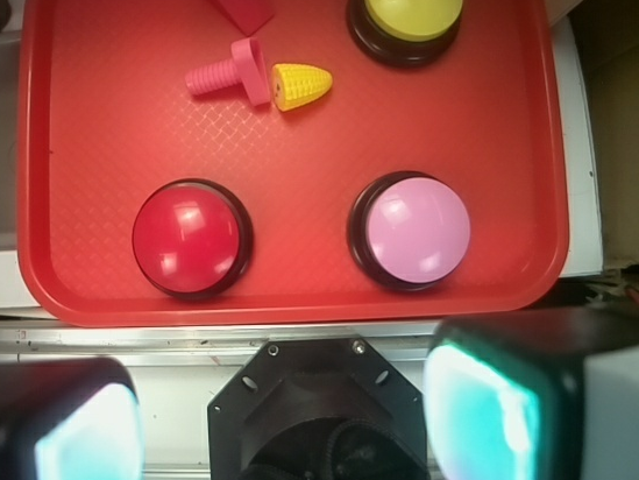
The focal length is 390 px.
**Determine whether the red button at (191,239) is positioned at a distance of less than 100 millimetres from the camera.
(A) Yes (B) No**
(B)

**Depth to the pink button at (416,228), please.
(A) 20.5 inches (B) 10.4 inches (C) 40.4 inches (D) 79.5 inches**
(B)

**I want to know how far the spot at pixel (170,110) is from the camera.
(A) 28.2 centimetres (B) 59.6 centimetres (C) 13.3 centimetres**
(A)

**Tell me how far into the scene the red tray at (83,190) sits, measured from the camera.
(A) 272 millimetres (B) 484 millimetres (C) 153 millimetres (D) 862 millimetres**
(A)

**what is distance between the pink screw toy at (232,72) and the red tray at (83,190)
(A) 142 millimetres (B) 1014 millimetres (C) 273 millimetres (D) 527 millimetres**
(A)

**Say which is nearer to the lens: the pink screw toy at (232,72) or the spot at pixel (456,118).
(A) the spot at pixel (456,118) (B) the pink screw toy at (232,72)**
(B)

